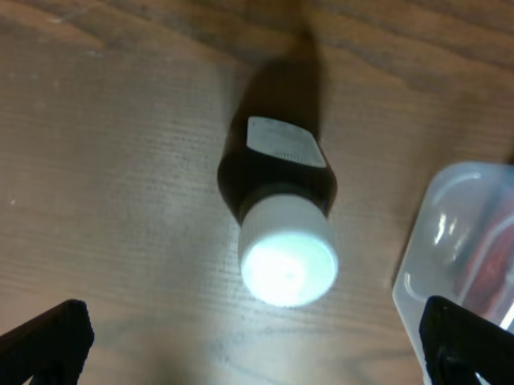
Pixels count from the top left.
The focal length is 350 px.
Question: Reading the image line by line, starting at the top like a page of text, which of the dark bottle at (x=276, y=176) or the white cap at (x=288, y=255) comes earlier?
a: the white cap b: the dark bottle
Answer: b

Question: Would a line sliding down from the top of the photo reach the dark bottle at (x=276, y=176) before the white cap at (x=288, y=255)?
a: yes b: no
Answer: a

